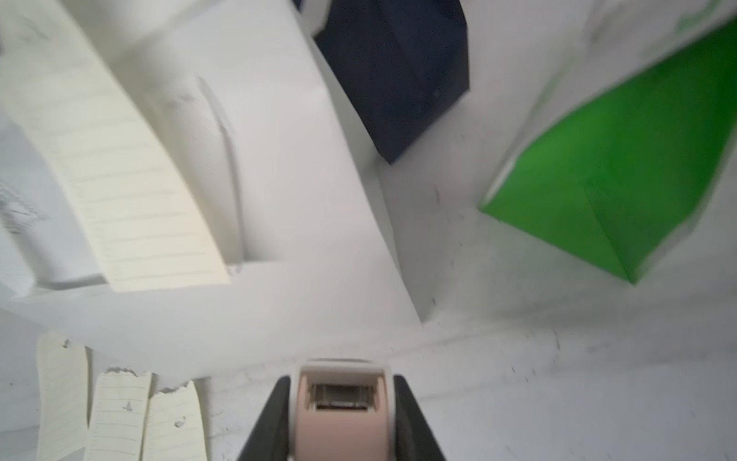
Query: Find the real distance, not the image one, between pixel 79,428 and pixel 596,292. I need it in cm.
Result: 46.7cm.
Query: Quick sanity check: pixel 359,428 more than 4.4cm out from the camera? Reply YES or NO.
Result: YES.
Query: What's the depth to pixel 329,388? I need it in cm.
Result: 7.9cm.
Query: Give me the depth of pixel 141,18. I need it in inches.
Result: 3.9in.
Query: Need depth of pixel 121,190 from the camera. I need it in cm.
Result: 12.6cm.
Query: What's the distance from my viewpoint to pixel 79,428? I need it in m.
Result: 0.289m.
